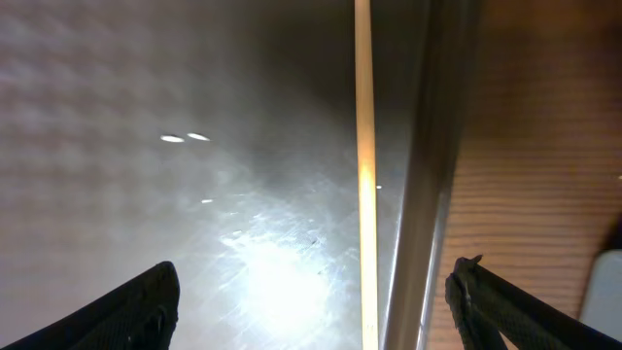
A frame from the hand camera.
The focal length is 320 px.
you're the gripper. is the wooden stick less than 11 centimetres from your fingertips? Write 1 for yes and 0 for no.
1
